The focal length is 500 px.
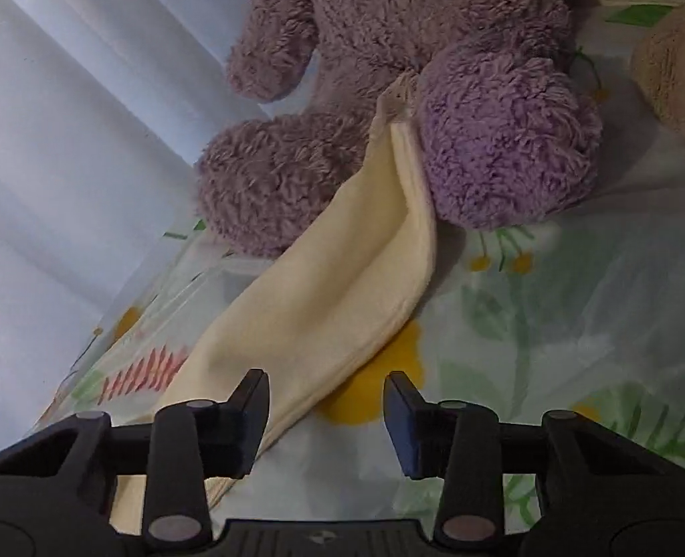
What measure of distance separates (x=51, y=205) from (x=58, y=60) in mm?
139

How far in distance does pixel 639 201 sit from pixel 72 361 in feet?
1.798

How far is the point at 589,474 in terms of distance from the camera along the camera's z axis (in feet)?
0.219

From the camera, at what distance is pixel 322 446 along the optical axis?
9.27 inches

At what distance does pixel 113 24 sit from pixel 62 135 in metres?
0.112

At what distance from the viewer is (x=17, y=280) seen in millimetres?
429

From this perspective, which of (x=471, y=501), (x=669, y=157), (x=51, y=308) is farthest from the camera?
(x=51, y=308)

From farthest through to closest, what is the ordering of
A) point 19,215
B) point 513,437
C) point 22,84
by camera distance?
point 19,215
point 22,84
point 513,437

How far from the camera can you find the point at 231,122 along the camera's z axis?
47.9cm

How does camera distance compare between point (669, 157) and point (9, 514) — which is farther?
point (669, 157)

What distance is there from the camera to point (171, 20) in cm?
40.3

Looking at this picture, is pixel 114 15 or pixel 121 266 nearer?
pixel 114 15

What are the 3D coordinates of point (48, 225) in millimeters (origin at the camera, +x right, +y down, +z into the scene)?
(-286, -51, 426)

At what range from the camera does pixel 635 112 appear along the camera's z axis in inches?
9.90

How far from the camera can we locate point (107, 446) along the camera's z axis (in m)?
0.082

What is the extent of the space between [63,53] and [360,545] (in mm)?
457

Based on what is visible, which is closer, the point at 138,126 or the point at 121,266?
the point at 138,126

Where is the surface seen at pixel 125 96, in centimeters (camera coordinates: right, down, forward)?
(-19.9, -16.7, 40.8)

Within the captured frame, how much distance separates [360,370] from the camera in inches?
9.80

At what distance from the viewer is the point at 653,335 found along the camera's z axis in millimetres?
179

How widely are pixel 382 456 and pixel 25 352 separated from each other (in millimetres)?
438

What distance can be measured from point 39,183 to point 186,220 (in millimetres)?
157

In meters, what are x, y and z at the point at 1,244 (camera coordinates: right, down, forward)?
(-0.333, -0.031, 0.407)
